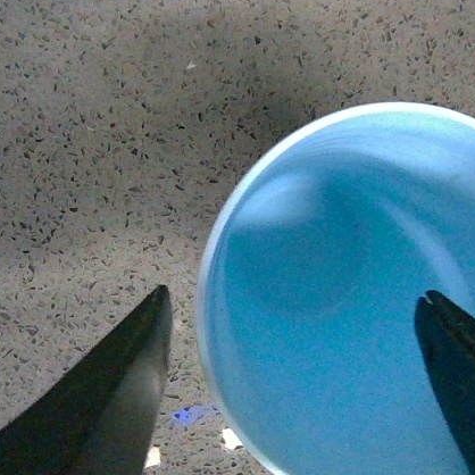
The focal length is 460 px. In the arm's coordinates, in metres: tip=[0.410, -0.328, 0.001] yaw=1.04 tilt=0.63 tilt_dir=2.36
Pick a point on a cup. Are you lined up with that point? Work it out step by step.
Cup: at (300, 310)
Where the gripper would land, going straight down: (240, 282)
Gap right in the image ~ 0.022 m
Gap up in the image ~ -0.010 m
Image right, in the arm's axes = (cos(yaw), sin(yaw)) = (cos(1.04), sin(1.04)) = (0.506, 0.862)
Image up, in the arm's axes = (-sin(yaw), cos(yaw)) = (-0.862, 0.506)
Move = gap right * image right + gap up * image up = 0.022 * (0.506, 0.862) + (-0.010) * (-0.862, 0.506) = (0.020, 0.014) m
New position = tip + move = (0.410, -0.328) + (0.020, 0.014) = (0.430, -0.314) m
Length of the move = sqrt(0.020**2 + 0.014**2) = 0.024 m
Lined up (within 0.02 m)? 0.024 >= 0.02, so no
